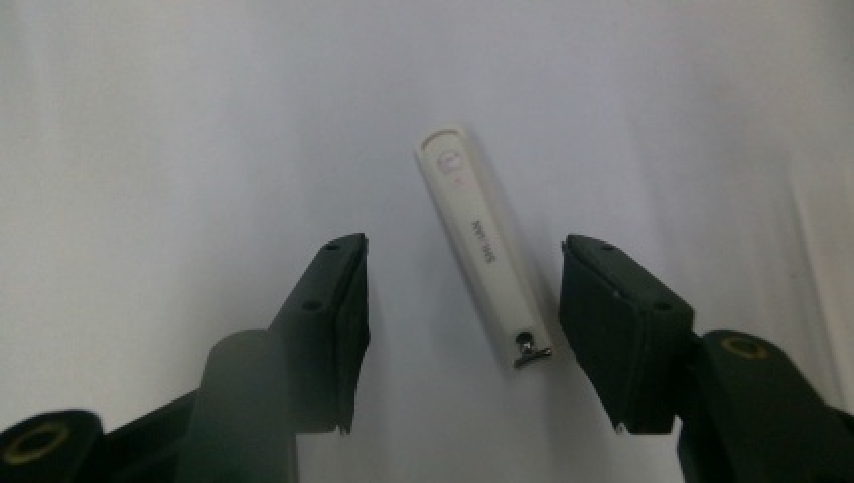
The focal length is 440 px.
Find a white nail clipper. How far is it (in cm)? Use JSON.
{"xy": [450, 162], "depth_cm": 12.6}
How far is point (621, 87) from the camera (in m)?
0.126
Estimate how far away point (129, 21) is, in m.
0.152
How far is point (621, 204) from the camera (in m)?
0.124
